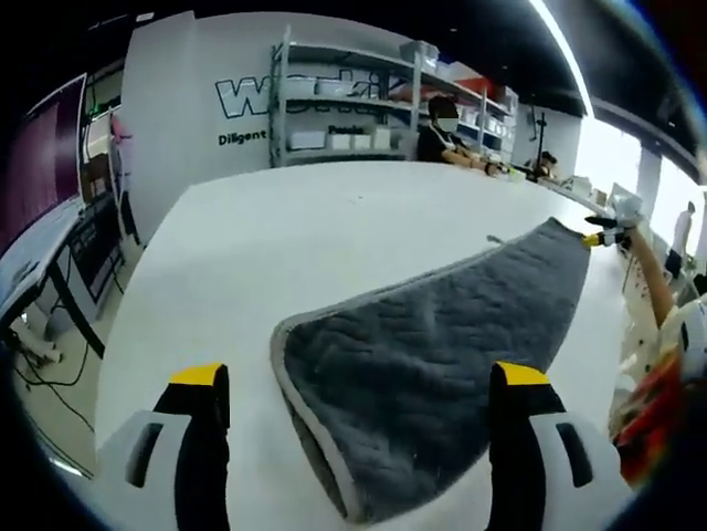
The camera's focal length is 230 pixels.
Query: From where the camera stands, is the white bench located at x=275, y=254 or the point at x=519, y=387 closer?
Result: the point at x=519, y=387
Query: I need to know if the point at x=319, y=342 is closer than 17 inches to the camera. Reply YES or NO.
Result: YES
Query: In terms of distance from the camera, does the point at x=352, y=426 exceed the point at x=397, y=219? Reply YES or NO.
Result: NO
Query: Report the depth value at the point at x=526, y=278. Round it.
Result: approx. 11 inches
